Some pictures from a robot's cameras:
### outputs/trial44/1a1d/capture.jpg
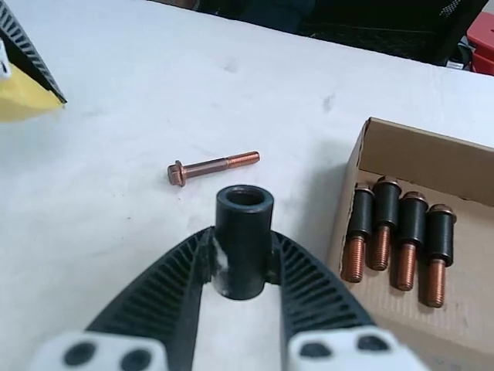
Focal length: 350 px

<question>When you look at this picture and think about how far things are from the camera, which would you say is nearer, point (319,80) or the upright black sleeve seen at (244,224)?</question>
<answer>The upright black sleeve seen at (244,224) is nearer.</answer>
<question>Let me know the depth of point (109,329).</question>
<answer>0.082 m, roughly.</answer>
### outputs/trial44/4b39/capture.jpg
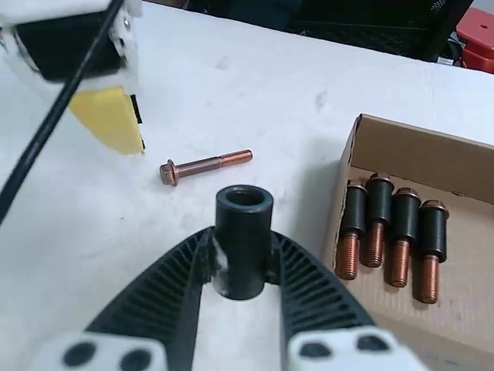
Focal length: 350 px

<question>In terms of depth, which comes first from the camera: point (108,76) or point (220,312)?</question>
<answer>Point (108,76) is closer.</answer>
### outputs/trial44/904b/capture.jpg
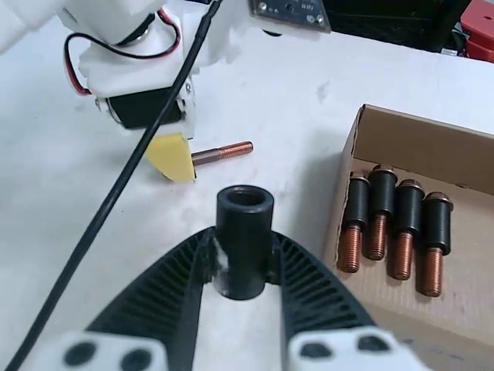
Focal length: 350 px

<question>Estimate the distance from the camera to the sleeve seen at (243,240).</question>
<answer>Looks like 0.118 m.</answer>
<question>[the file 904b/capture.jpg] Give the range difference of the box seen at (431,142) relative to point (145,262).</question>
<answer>It's 0.034 m farther away.</answer>
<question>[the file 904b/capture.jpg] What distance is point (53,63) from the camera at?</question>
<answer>Maybe 0.338 m.</answer>
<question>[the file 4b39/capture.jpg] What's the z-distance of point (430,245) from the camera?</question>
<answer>I'd say 0.226 m.</answer>
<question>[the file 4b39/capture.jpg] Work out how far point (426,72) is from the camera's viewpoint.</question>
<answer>Roughly 0.390 m.</answer>
